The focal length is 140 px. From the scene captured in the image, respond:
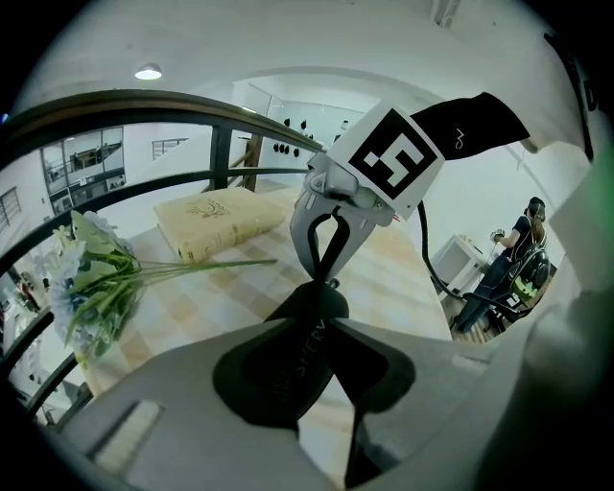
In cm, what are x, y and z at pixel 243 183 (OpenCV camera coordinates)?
(-112.2, -111.7, 226.8)

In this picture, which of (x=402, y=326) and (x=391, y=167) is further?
(x=402, y=326)

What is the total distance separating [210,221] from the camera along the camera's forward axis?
20.0cm

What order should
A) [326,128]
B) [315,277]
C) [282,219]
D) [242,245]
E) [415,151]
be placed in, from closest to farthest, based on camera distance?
[415,151], [315,277], [242,245], [282,219], [326,128]

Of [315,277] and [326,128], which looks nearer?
[315,277]

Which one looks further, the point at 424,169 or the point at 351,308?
the point at 351,308

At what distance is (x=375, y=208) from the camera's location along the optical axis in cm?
13.7

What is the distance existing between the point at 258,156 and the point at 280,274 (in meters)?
2.646

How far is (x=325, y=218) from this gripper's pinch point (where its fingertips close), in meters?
0.098

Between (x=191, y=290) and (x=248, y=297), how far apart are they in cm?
7.5

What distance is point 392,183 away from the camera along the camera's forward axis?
9.9cm

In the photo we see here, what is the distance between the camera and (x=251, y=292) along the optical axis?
174 millimetres

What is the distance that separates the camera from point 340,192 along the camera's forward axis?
0.112 m

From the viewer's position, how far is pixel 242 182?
2.256m

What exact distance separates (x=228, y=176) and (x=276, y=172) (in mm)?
315

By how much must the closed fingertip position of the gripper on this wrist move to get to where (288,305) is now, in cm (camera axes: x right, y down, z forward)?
(-2.6, -0.1, 1.7)

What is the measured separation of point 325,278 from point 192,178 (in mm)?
489

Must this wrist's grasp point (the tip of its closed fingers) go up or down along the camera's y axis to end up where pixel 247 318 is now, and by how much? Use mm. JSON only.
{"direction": "down", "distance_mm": 26}

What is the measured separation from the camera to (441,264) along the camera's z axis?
1.520 metres

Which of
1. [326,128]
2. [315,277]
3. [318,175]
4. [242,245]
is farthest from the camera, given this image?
[326,128]

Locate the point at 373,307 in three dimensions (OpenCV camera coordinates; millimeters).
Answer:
(101, 92, 203)

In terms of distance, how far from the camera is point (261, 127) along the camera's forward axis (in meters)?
0.455

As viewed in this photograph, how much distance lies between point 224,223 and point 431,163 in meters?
0.259

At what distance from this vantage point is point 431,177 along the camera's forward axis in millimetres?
87

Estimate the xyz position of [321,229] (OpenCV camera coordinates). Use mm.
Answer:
(36, -48, 374)

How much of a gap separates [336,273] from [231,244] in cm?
16.8

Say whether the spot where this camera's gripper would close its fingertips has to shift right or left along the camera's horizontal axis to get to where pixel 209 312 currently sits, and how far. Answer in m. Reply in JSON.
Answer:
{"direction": "left", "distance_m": 0.118}
